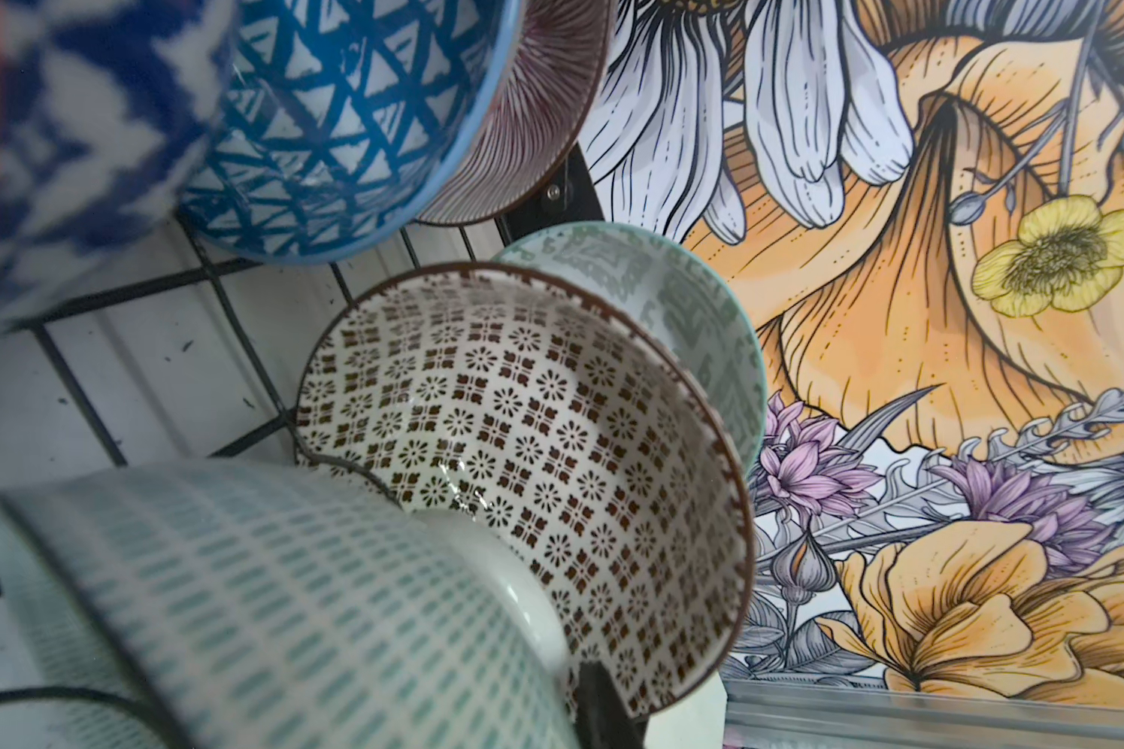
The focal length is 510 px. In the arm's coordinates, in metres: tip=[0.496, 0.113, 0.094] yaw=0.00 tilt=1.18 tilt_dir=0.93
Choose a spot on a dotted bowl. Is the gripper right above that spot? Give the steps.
Dotted bowl: pixel (512, 427)
Going straight down, the gripper lands at: (278, 671)
Gap right in the picture: about 0.042 m
Gap up in the picture: about 0.067 m
Picture right, in the arm's axes = (cos(yaw), sin(yaw)) = (cos(0.00), sin(0.00)) = (1.000, 0.000)
Picture up, in the arm's axes = (-sin(yaw), cos(yaw)) = (0.000, 1.000)
Move = gap right * picture right + gap up * picture up = 0.042 * (1.000, 0.000) + 0.067 * (0.000, 1.000) = (0.042, 0.067) m
Target = tip + move = (0.496, 0.113) + (0.042, 0.067) = (0.538, 0.180) m
Length of the move = sqrt(0.042^2 + 0.067^2) = 0.079 m
Lined up (within 0.02 m)? 0.079 >= 0.02, so no
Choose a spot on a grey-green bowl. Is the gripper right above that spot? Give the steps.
Grey-green bowl: pixel (692, 318)
Going straight down, the gripper lands at: (278, 671)
Gap right in the picture: about 0.079 m
Gap up in the picture: about 0.106 m
Picture right, in the arm's axes = (cos(yaw), sin(yaw)) = (cos(0.00), sin(0.00)) = (1.000, 0.000)
Picture up, in the arm's axes = (-sin(yaw), cos(yaw)) = (0.000, 1.000)
Move = gap right * picture right + gap up * picture up = 0.079 * (1.000, 0.000) + 0.106 * (0.000, 1.000) = (0.079, 0.106) m
Target = tip + move = (0.496, 0.113) + (0.079, 0.106) = (0.575, 0.219) m
Length of the move = sqrt(0.079^2 + 0.106^2) = 0.132 m
Lined up (within 0.02 m)? 0.132 >= 0.02, so no
